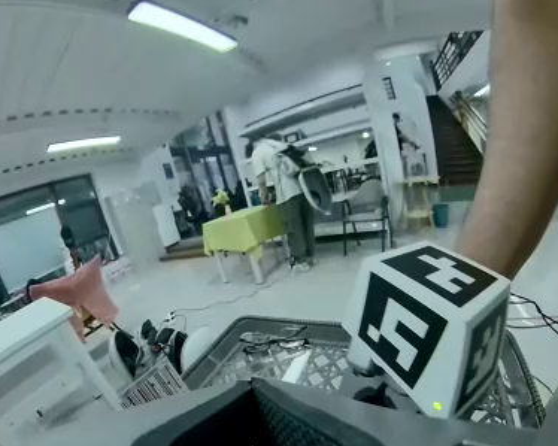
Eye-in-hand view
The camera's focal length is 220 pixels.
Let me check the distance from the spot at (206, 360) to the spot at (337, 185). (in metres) 3.538 m
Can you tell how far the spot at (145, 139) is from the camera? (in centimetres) 420.0 cm
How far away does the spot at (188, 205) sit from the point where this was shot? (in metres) 5.162 m
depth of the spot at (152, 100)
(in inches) 123.2 in
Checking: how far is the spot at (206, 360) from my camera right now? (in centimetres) 41.0 cm
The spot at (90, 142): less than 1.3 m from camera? no
